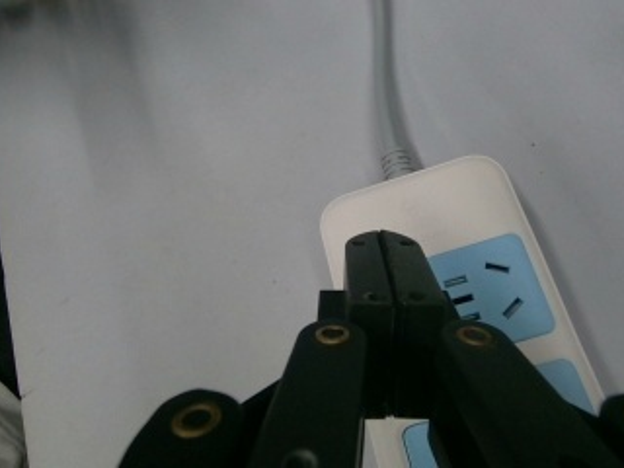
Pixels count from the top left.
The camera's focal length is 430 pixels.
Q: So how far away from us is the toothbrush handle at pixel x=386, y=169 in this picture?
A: I don't see any toothbrush handle in this image.
Q: The spot at pixel x=465, y=32 vs the spot at pixel x=428, y=402: how much deeper into the scene is the first?
A: By about 13.0 cm.
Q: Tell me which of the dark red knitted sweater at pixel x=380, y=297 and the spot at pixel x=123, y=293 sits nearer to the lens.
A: I can't tell, because I don't see any dark red knitted sweater.
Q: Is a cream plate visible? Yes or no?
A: No
Q: How far would I have to move to get from the strip at pixel x=449, y=221 to the spot at pixel x=77, y=244 in a straight line?
A: That's roughly 18.6 cm.
